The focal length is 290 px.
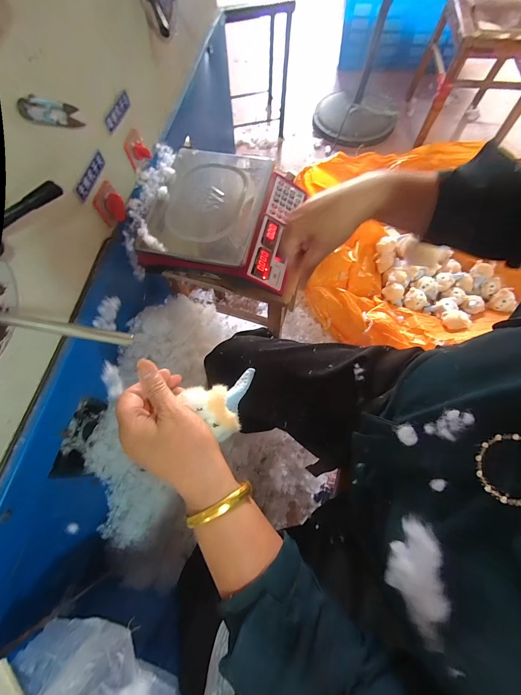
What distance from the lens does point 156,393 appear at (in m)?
0.25

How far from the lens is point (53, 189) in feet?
1.14

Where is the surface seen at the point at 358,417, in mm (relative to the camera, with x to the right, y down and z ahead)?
(146, 105, 431)

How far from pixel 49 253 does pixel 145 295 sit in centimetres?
28.9

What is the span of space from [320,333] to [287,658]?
92.0 centimetres

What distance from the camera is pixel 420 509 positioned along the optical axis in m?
0.20

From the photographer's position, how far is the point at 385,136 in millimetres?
1462

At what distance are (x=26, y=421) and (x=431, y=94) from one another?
229.0cm

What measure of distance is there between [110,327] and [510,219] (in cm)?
59.1

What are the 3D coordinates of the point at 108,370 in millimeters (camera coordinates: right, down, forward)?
(-152, 23, 284)

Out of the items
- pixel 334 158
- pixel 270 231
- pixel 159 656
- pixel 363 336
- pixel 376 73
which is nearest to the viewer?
pixel 159 656

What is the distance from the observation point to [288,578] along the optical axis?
233mm

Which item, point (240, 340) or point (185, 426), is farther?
point (240, 340)

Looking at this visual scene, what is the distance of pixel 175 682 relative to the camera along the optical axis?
1.300 ft

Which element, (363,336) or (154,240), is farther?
(363,336)

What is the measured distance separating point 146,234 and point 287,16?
1.10m

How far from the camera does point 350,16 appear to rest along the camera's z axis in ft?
4.82

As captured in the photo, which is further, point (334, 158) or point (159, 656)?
point (334, 158)

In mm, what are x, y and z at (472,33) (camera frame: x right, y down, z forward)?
(786, -1165, 1092)

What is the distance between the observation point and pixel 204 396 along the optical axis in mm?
280

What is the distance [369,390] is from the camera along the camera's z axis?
42.7 cm

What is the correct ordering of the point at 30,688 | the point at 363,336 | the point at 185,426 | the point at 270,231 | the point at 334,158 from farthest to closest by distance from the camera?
the point at 334,158, the point at 363,336, the point at 270,231, the point at 30,688, the point at 185,426

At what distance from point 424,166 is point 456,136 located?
0.47 meters
